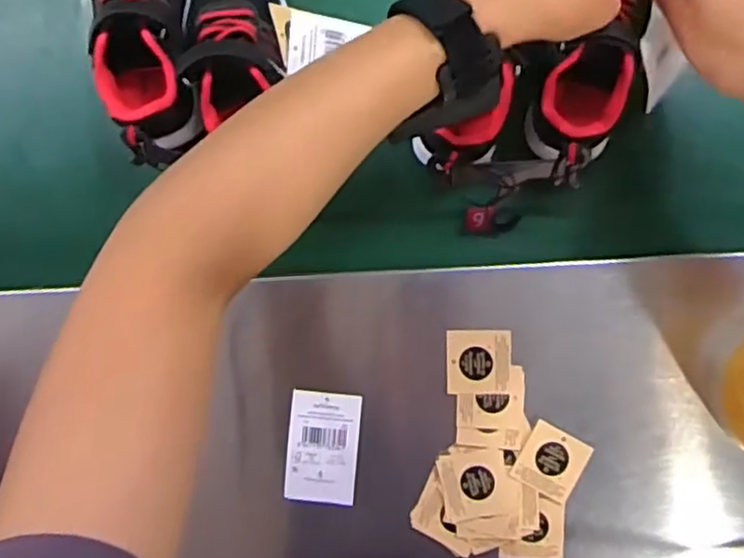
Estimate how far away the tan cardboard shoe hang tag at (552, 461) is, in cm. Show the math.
Edge pixels: (570, 434), (539, 493)
Real span ≈ 4.6 cm
Span in pixels = √((570 - 539)² + (493 - 434)²) = 67 px
Focal length ≈ 670 px
Distance from the camera = focal length × real span / span in pixels = 670 × 4.6 / 67 = 46.0 cm
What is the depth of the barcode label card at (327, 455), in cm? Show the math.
Edge pixels: (327, 392), (317, 502)
Real span ≈ 7.9 cm
Span in pixels = √((327 - 317)² + (502 - 392)²) = 110 px
Distance from the camera = focal length × real span / span in pixels = 670 × 7.9 / 110 = 48.1 cm
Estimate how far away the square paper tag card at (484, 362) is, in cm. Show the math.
Edge pixels: (446, 362), (511, 362)
Real span ≈ 4.5 cm
Span in pixels = 511 - 446 = 65 px
Distance from the camera = focal length × real span / span in pixels = 670 × 4.5 / 65 = 46.4 cm
